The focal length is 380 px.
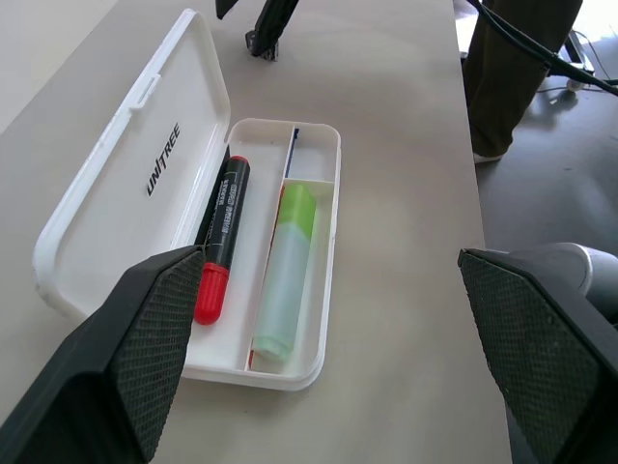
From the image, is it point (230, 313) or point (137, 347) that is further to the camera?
point (230, 313)

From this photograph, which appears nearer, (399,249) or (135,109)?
(135,109)

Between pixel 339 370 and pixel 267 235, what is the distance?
10.1 centimetres

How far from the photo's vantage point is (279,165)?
29.1cm

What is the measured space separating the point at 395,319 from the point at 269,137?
173 mm

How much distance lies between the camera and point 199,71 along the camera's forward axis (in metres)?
0.245

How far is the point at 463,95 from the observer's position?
343 mm

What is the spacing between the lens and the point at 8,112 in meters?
0.333

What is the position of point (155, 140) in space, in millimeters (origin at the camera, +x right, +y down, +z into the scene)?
(-79, -48, 195)

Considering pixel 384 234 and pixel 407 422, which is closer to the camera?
pixel 407 422

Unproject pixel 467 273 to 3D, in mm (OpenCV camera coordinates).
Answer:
(42, 11, 101)

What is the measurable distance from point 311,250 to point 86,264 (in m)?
0.139

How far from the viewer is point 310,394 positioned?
0.202 meters

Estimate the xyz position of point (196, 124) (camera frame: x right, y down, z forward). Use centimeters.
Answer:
(-7.3, -7.1, 24.8)

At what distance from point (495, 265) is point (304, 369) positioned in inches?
5.78

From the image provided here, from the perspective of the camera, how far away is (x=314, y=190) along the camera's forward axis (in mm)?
271

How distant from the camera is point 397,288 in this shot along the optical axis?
0.236 m

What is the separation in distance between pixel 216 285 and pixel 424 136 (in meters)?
0.205

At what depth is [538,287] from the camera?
0.072 metres

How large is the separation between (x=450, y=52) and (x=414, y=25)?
5.9cm

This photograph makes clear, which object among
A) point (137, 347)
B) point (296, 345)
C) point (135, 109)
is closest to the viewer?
point (137, 347)

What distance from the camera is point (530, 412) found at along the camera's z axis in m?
0.071

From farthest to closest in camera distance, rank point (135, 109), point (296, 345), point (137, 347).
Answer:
point (296, 345), point (135, 109), point (137, 347)
